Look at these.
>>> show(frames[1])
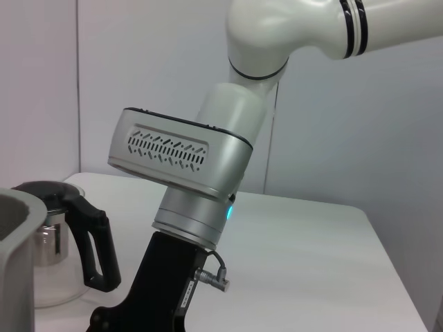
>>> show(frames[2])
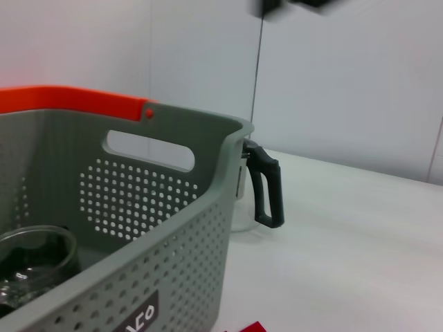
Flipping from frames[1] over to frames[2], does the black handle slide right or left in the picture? right
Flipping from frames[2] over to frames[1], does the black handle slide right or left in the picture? left
